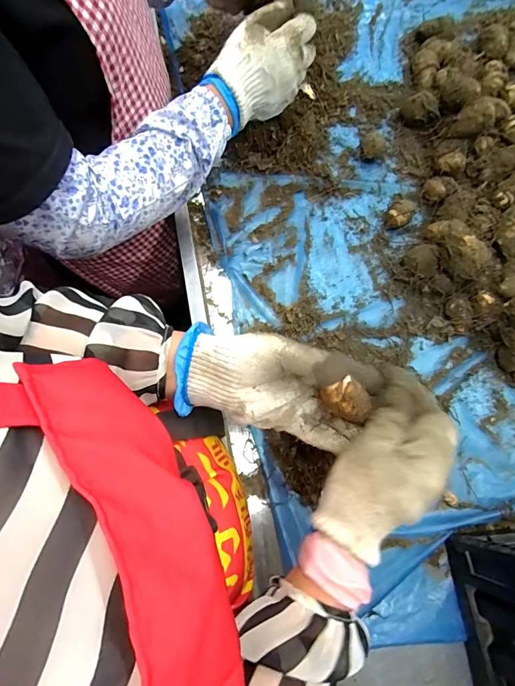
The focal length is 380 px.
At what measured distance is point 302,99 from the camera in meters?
0.564

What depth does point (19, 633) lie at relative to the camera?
0.143 metres

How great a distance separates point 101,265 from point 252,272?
0.218m

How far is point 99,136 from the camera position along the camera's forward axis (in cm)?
40.6

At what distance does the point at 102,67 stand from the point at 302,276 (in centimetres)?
31.0

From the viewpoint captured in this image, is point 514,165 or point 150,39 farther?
point 514,165

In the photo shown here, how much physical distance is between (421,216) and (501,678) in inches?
21.21

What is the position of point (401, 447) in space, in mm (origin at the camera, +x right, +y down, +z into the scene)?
(107, 78, 285)

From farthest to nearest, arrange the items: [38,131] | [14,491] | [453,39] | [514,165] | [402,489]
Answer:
1. [453,39]
2. [514,165]
3. [38,131]
4. [402,489]
5. [14,491]

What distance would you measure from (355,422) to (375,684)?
32.6cm

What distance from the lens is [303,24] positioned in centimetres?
40.4

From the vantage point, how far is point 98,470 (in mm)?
195

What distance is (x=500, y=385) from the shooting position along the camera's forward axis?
488 mm

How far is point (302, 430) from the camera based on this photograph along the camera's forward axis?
1.108 feet

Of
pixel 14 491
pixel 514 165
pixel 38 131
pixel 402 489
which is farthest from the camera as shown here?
pixel 514 165

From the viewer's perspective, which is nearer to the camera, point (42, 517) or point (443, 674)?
point (42, 517)

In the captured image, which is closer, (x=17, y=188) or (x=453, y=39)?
(x=17, y=188)

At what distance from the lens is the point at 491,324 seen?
0.483m

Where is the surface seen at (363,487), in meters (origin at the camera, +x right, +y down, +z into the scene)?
(0.077, 0.106, 0.279)

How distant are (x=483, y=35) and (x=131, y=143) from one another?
0.584 meters

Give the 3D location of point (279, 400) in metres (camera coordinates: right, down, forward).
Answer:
(0.019, 0.050, 0.330)

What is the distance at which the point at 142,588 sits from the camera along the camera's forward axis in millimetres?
172

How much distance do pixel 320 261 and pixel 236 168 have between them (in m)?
0.187
